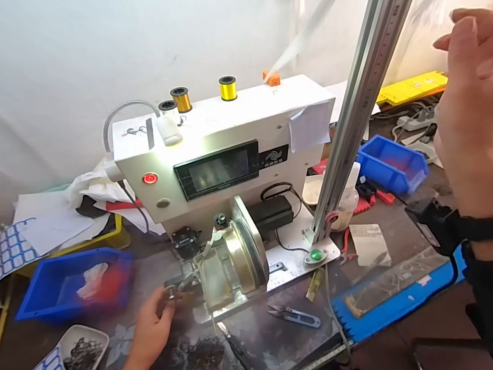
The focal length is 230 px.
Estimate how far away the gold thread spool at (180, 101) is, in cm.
36.6
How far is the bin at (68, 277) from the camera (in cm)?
49.3
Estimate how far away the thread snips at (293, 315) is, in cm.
46.6
